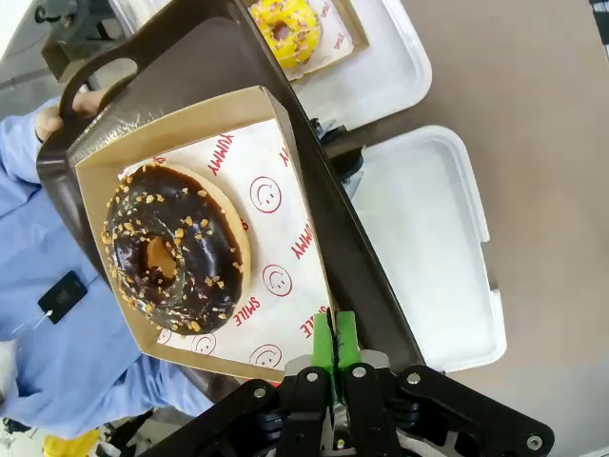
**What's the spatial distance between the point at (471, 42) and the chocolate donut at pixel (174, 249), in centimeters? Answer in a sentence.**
The distance is about 40cm.

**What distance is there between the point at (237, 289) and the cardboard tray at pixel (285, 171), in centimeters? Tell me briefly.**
About 6cm apart.

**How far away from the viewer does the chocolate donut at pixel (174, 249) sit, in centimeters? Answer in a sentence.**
I'd estimate 15cm.

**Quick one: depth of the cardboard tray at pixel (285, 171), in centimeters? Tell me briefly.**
15cm.

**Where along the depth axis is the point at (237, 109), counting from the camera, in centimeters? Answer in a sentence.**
The point at (237, 109) sits about 14cm away.

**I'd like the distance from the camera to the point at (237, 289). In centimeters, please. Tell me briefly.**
Around 15cm.

